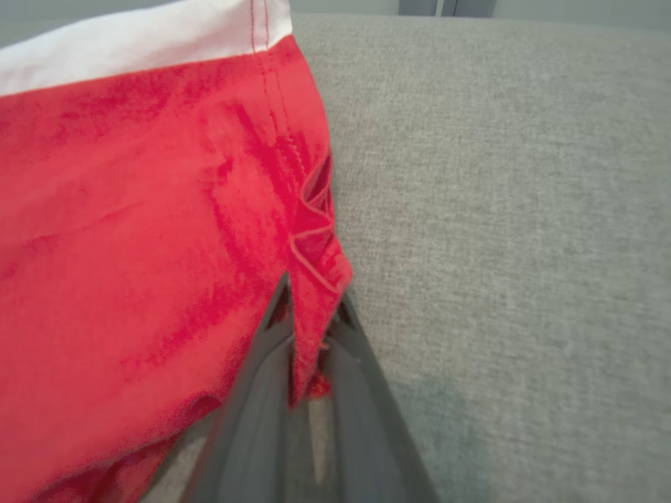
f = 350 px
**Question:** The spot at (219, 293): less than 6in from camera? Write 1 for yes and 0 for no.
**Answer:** 1

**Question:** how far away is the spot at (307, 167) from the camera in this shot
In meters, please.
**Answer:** About 0.111m.

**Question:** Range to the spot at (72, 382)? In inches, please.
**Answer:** About 3.2in.

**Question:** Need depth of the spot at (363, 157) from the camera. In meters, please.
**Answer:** About 0.120m.

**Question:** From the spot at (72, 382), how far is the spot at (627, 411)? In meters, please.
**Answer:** About 0.136m.

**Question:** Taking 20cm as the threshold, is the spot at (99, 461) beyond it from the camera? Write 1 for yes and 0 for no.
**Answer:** 0

